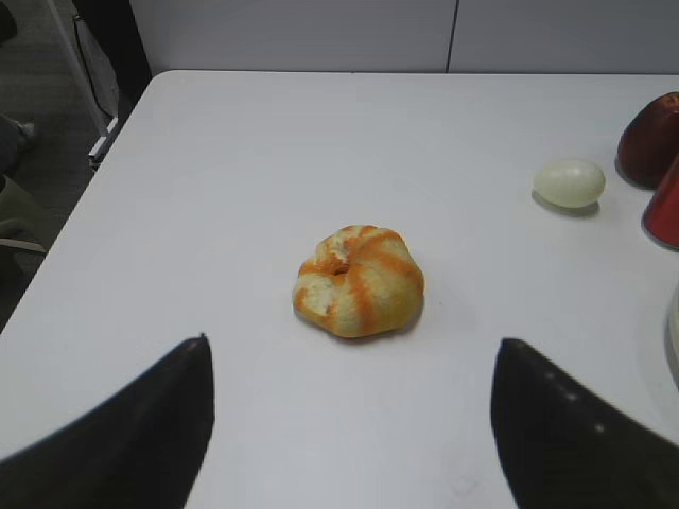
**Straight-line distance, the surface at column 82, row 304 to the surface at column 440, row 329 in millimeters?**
About 300 millimeters.

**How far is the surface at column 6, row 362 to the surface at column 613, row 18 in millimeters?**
About 734 millimeters.

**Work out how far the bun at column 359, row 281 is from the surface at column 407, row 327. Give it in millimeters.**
About 59 millimeters.

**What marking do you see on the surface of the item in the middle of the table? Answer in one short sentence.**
It has darker orange-brown streaks over a pale golden surface.

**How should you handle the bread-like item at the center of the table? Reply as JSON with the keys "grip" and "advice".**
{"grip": "gentle", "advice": "Close the fingers slowly around its sides and avoid squeezing, since it may be soft."}

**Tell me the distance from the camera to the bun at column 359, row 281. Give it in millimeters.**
About 401 millimeters.

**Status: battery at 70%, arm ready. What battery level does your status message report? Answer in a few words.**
70%

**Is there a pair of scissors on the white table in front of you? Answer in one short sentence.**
No, I don't see any scissors on the table.

